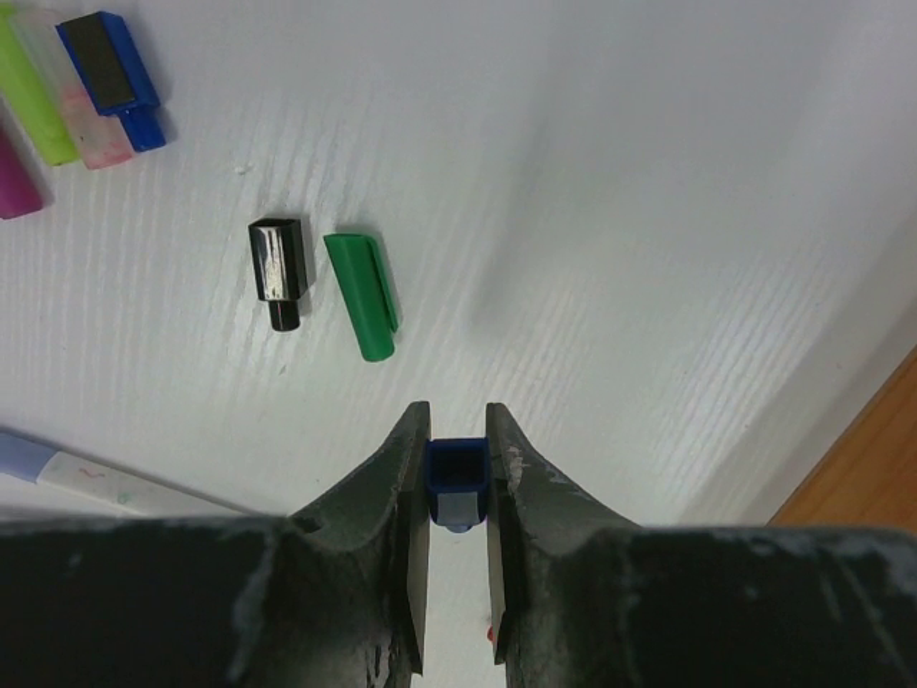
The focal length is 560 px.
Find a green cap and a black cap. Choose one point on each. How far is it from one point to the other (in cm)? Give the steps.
Green cap: pixel (361, 295), depth ~ 16.9 cm
Black cap: pixel (277, 270), depth ~ 16.6 cm
Gap across the image ~ 2.6 cm
Depth gap = 16.9 - 16.6 = 0.3 cm
Straight-line distance = sqrt(gap across the image**2 + depth gap**2) = sqrt(2.6**2 + 0.3**2) = 2.6 cm
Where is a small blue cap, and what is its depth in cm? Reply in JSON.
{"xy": [457, 480], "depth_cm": 12.2}
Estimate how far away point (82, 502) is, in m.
0.208
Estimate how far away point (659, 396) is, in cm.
19.4
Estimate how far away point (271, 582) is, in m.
0.033
